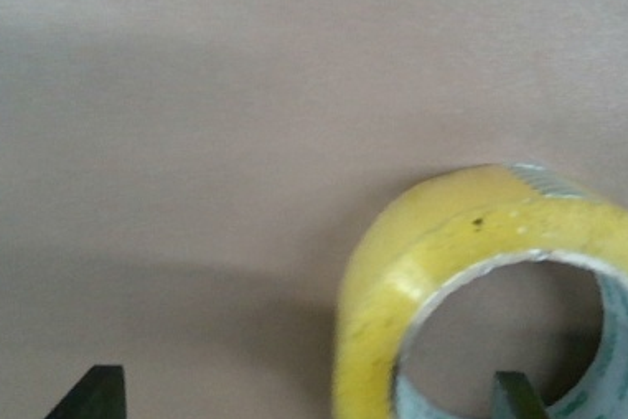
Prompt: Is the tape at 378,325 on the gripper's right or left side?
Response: right

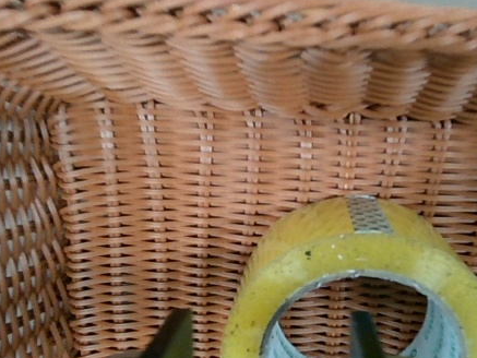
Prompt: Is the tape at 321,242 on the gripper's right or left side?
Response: right

